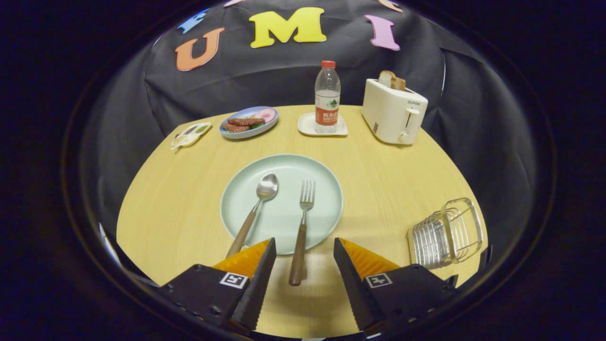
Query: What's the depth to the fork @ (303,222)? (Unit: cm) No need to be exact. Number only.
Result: 23
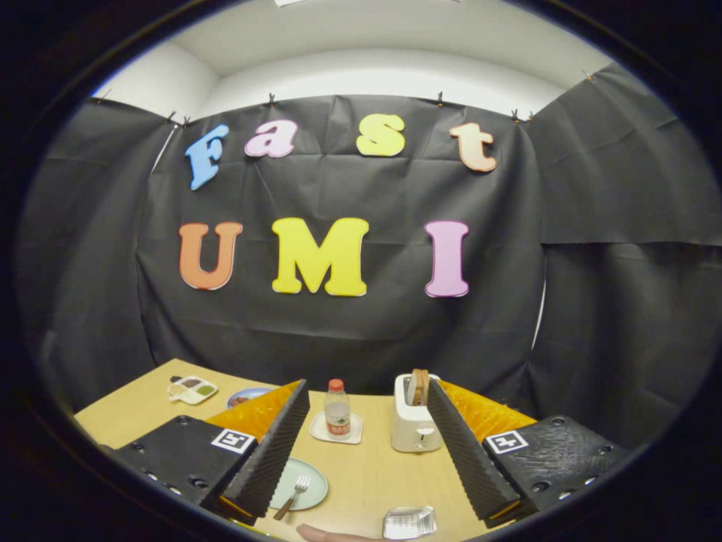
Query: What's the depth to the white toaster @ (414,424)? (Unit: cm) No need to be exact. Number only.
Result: 39
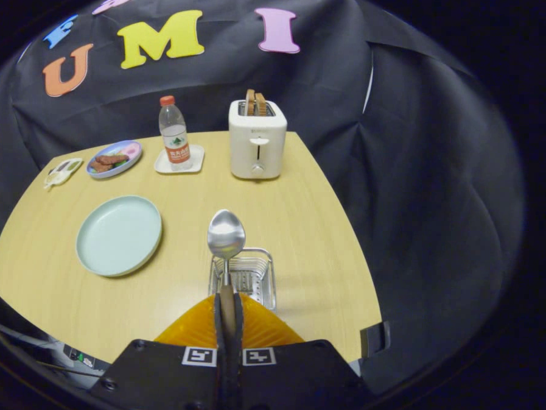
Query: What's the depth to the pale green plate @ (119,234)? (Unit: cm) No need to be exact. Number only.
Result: 31
